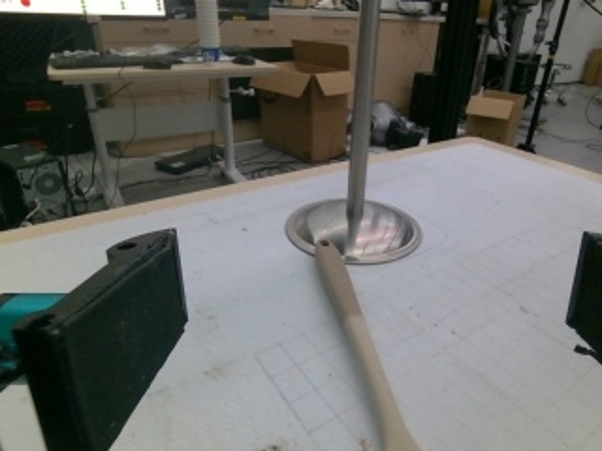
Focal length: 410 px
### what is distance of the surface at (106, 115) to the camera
1.87 m

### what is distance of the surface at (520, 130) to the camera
3.16 m

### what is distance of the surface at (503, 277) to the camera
0.37 m

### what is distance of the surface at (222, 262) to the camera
0.39 m

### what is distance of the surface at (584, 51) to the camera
4.13 m

